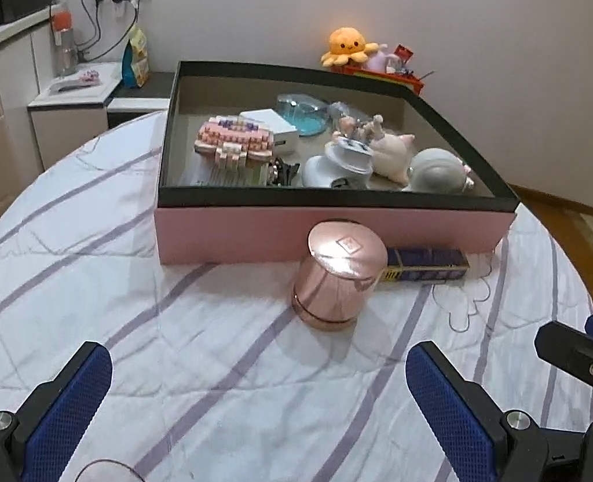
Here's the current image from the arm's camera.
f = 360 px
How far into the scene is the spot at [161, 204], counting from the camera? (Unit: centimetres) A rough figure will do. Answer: 19 cm.
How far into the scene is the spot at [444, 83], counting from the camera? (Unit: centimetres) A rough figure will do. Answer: 144 cm.
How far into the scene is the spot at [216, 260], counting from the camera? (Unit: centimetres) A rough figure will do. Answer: 22 cm.
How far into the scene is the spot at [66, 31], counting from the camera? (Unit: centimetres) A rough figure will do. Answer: 94 cm.
